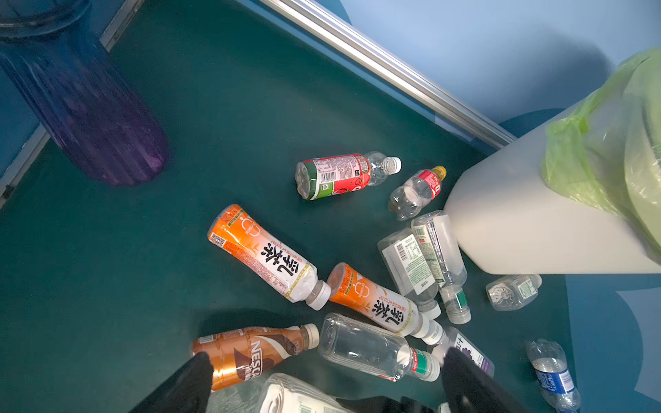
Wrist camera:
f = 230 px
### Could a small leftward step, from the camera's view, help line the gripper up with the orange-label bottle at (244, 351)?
yes

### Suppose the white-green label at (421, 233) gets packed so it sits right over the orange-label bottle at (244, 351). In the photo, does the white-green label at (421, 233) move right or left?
left

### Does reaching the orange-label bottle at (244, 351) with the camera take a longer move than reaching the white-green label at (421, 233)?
no

